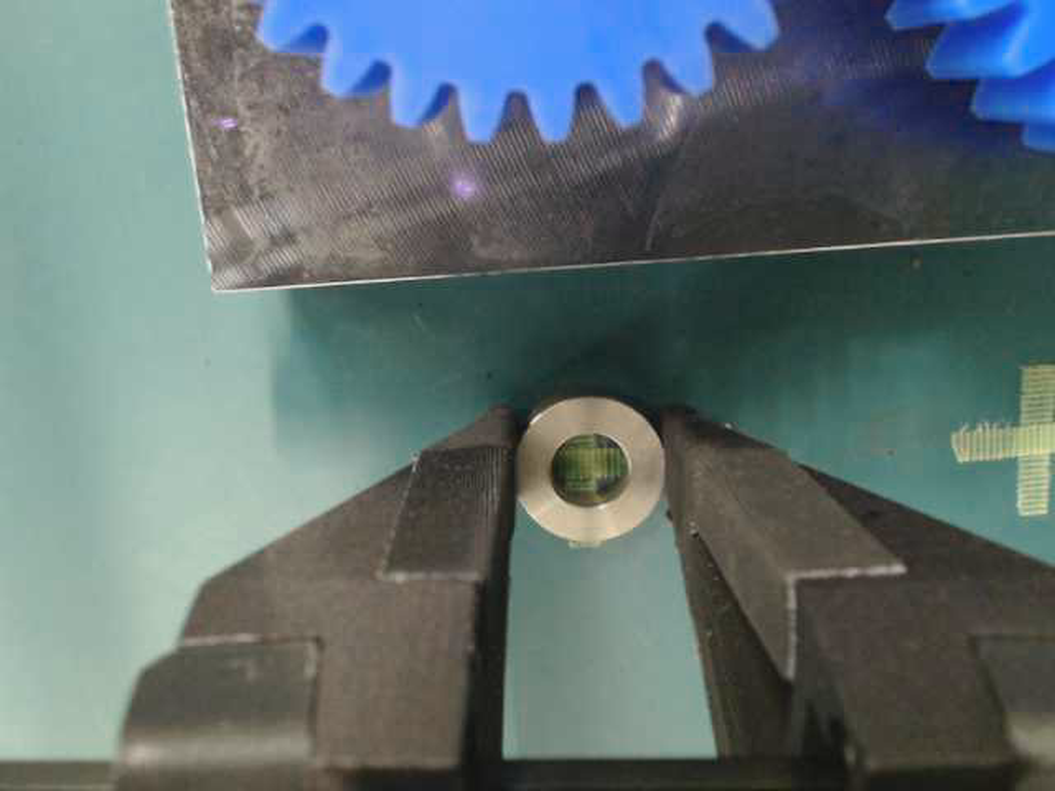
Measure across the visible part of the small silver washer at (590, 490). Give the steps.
Real span ≈ 2.4 cm
Edges: (590, 397), (590, 544)
Apparent span = 544 - 397 = 147 px
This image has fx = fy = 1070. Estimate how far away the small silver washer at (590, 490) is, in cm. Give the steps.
Depth = focal length × real span / apparent span = 1070 × 2.4 / 147 = 17.5 cm
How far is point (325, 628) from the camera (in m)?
0.084
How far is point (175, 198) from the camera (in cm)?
16.1
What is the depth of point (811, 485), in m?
0.120
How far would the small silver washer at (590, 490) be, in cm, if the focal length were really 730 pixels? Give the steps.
Depth = focal length × real span / apparent span = 730 × 2.4 / 147 = 11.9 cm
